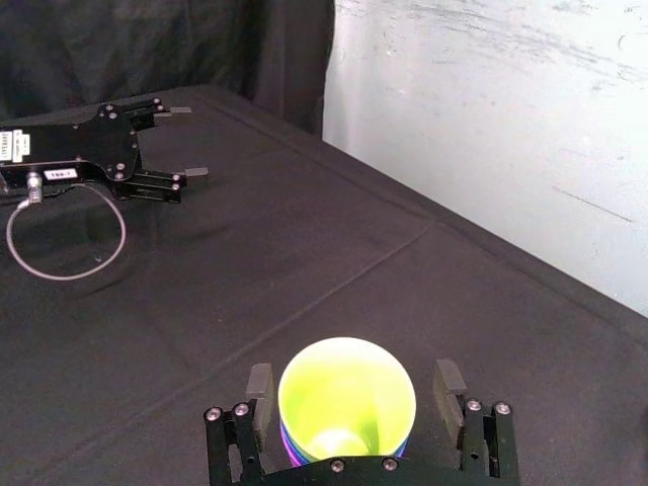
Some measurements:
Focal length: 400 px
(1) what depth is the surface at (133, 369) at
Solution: 30.4 centimetres.
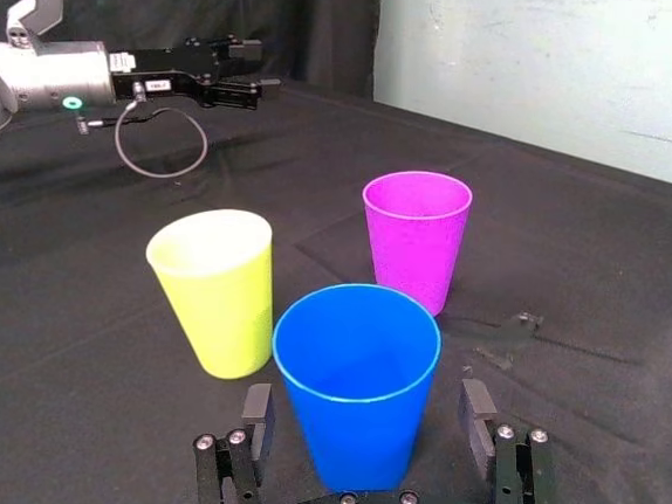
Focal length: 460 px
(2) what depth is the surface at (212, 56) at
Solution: 44.0 centimetres.
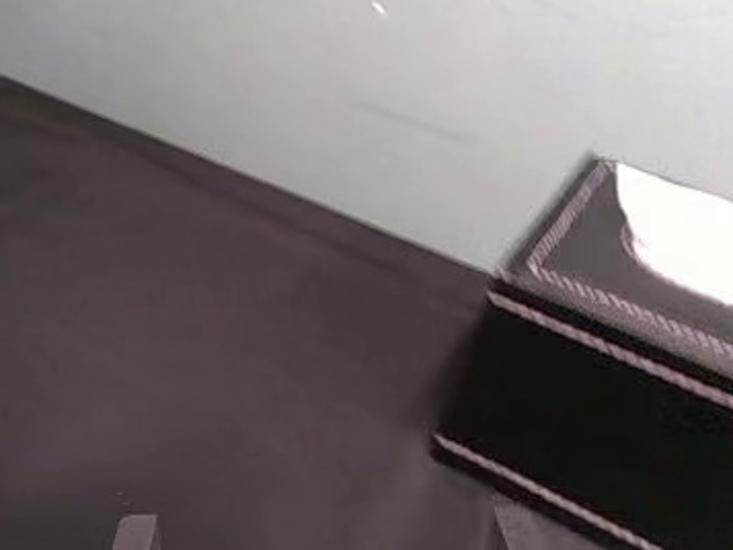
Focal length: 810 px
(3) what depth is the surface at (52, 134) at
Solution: 49.9 centimetres.
